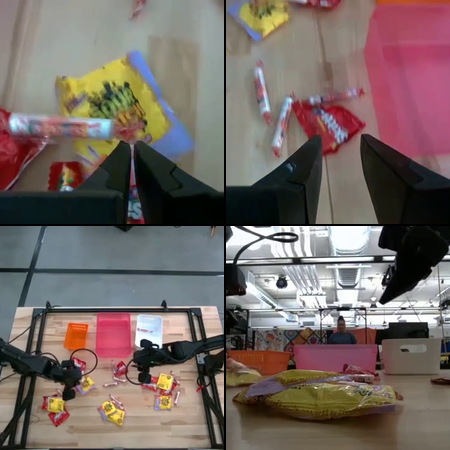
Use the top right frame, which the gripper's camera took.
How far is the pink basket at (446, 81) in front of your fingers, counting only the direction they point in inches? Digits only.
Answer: 8
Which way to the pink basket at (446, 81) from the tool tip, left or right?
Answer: right
